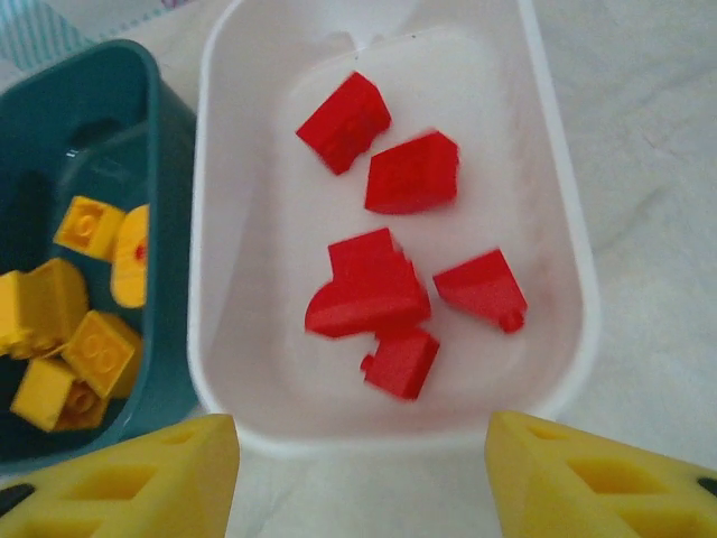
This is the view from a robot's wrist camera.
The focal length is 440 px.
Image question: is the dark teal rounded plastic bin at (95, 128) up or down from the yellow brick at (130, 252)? up
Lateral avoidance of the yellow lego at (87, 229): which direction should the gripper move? right
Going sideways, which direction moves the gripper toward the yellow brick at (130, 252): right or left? left
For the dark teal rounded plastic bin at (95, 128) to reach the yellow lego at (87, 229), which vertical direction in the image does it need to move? down
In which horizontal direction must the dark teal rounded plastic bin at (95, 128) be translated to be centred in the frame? right
